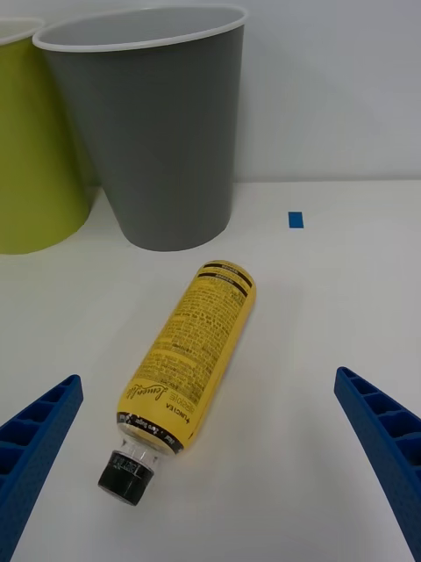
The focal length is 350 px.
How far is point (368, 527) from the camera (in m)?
0.226
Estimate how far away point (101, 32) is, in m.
0.398
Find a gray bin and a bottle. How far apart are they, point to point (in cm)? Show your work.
Gray bin: pixel (158, 133), depth ≈ 32.2 cm
Bottle: pixel (184, 364), depth ≈ 25.4 cm
Offset across the image ≈ 20.3 cm
Depth offset = 32.2 - 25.4 = 6.8 cm
Distance = √(offset across the image² + depth offset²) = √(20.3² + 6.8²) = 21.4 cm
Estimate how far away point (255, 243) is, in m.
0.440
